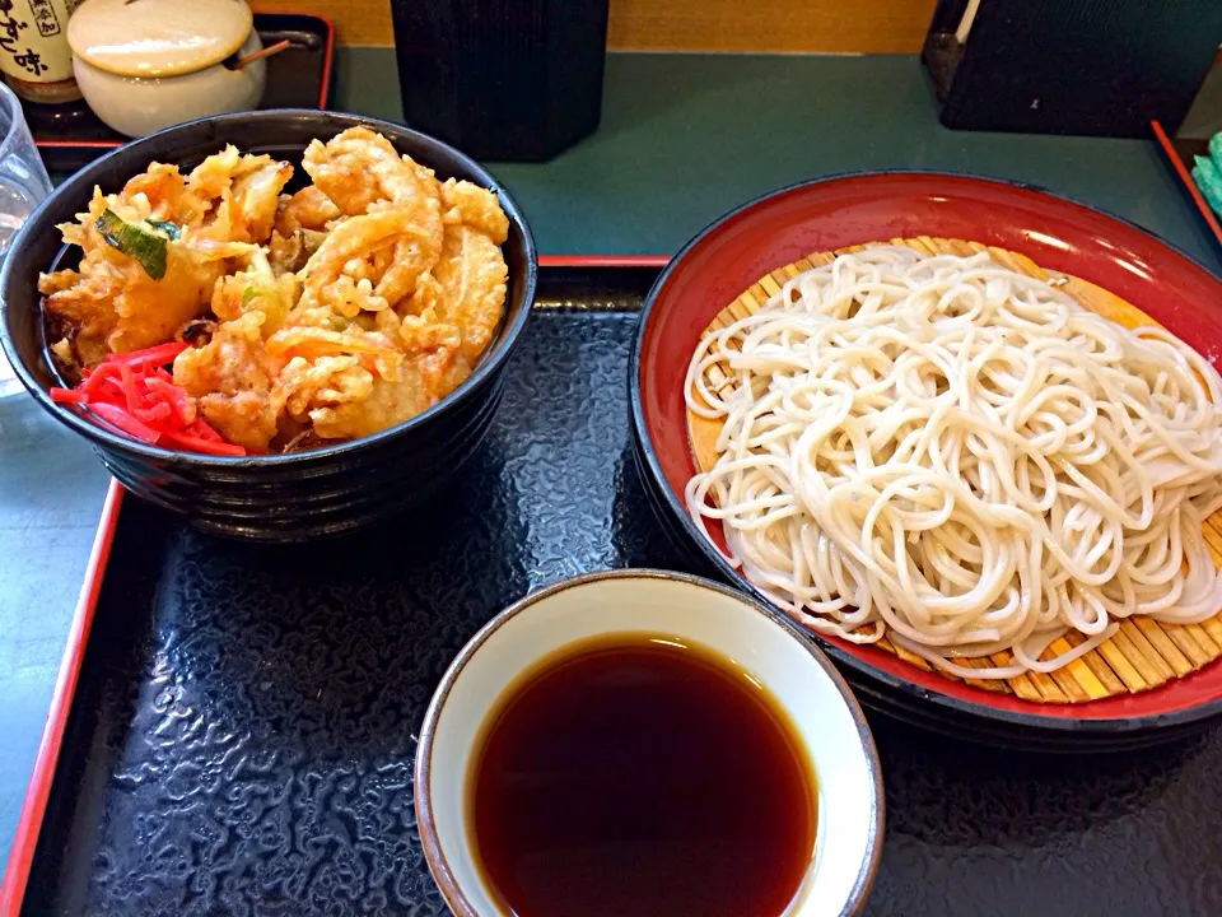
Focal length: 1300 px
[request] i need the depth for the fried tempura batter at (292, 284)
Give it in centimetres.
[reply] 35.2 cm
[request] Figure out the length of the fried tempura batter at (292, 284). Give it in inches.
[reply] 4.9 in
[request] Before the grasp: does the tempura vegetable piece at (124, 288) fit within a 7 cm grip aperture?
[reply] Yes
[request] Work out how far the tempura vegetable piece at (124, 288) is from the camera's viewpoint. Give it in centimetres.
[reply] 33.4 cm
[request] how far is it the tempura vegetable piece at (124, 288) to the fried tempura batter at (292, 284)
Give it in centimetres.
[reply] 4.3 cm
